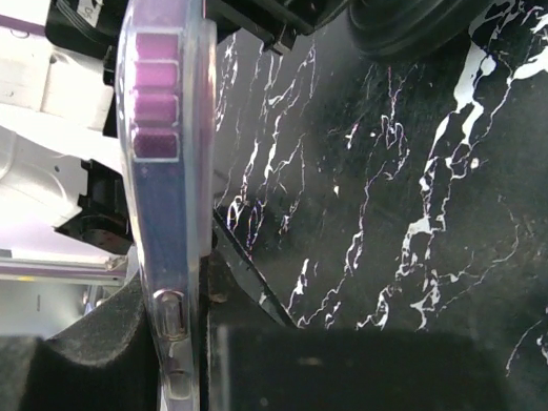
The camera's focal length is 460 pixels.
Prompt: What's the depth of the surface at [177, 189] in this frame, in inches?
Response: 2.6in

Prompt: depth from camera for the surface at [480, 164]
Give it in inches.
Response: 8.4in

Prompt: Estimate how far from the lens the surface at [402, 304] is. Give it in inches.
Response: 9.5in

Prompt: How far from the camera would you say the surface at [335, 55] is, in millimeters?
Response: 321mm

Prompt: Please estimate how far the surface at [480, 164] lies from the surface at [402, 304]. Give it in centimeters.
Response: 7.8cm

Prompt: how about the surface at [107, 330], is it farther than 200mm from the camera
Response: no

